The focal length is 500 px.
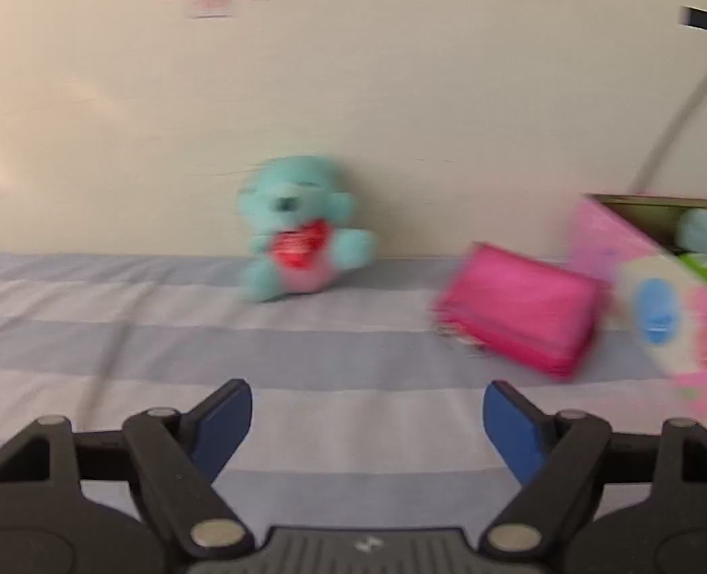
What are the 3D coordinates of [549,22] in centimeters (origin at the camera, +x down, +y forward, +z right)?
(-21.5, 34.7, 15.9)

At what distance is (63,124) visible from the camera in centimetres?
36.6

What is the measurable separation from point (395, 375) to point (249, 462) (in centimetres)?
10.2

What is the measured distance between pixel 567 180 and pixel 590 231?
56mm

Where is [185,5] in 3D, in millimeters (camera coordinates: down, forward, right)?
(-216, 329, -131)

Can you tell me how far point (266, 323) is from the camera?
0.335m

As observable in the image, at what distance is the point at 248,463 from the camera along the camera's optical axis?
0.225 m

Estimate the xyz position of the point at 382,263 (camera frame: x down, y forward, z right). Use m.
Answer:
(-0.020, 0.423, 0.024)

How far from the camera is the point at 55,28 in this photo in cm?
32.4

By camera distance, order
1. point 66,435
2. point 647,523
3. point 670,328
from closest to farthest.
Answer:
point 647,523 < point 66,435 < point 670,328

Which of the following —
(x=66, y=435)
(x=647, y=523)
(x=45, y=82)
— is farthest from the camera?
(x=45, y=82)

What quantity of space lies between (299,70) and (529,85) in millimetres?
188

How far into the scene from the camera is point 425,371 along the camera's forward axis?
293 millimetres

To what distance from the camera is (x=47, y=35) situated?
0.325m

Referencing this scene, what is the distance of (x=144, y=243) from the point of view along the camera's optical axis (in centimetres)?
42.6

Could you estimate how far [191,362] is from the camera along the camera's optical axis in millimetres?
293

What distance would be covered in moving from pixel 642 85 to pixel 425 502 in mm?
396

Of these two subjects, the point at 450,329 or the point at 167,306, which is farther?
the point at 167,306

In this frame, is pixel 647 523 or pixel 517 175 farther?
pixel 517 175

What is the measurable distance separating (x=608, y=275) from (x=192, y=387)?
31.3 cm

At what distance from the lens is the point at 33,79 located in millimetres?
343

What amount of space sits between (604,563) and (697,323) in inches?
10.58

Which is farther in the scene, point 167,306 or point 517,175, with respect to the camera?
point 517,175
